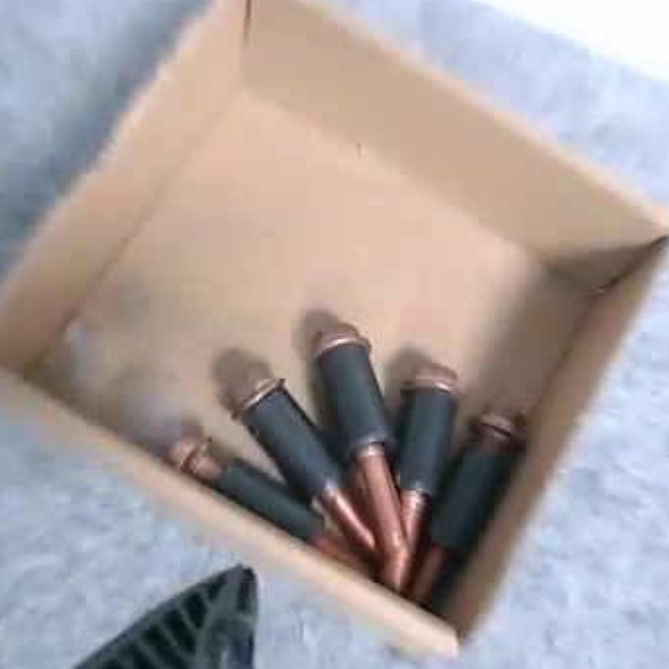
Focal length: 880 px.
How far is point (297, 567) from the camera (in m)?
0.22
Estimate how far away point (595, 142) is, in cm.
32.3
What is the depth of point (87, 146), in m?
0.29
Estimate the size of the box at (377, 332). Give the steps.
Physical span ≈ 15.2 cm
Edges: (98, 161), (566, 448)
Span in the image = sqrt((566 - 98)^2 + (448 - 161)^2) = 549 px
